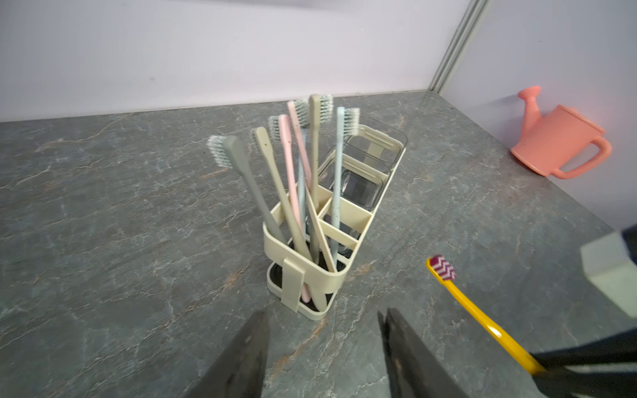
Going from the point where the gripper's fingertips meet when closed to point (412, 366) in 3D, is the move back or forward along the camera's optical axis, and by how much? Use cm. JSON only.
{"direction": "back", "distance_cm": 3.3}

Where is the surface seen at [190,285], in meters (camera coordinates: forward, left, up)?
(0.251, 0.146, -0.094)

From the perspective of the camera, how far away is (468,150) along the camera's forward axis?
527mm

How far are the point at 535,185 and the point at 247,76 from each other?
667 mm

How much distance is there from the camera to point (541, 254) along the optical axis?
0.36 m

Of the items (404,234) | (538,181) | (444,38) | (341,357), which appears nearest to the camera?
(341,357)

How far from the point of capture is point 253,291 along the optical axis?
258 mm

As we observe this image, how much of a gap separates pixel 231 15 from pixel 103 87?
10.24 inches

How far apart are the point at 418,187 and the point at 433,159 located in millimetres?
105

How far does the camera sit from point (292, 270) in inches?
7.36

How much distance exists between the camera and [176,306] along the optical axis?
236 mm

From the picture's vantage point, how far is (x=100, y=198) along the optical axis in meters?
0.30

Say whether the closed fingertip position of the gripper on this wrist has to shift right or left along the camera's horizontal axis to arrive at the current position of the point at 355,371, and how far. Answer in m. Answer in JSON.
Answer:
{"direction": "right", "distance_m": 0.034}

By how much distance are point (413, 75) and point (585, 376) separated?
2.410 feet

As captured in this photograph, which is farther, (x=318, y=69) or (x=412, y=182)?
(x=318, y=69)

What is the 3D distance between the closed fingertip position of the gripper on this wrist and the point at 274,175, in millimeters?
123

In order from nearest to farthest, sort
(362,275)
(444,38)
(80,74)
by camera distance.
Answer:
(362,275) < (80,74) < (444,38)

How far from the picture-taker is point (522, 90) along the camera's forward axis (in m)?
0.57

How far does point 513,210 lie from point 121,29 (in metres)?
0.75

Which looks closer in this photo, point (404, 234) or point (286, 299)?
point (286, 299)

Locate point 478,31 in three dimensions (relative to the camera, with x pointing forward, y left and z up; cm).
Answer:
(62.8, -44.3, 43.3)

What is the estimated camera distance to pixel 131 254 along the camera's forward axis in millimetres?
261

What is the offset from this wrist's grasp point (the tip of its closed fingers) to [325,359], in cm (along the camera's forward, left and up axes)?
(13.4, -0.4, -10.6)

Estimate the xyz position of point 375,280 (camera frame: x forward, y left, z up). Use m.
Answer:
(0.289, -0.070, -0.102)

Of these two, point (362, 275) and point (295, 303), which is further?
point (362, 275)

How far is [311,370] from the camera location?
22.1 centimetres

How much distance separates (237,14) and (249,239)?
39.5 cm
